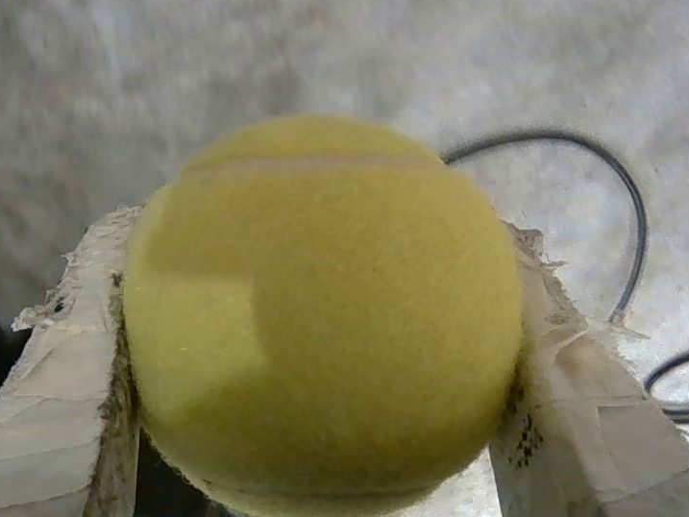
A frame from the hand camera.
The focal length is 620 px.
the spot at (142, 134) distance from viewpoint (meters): 0.44
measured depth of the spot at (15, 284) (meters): 0.49
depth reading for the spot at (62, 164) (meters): 0.44
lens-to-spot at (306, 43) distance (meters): 0.42
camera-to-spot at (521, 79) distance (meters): 0.45
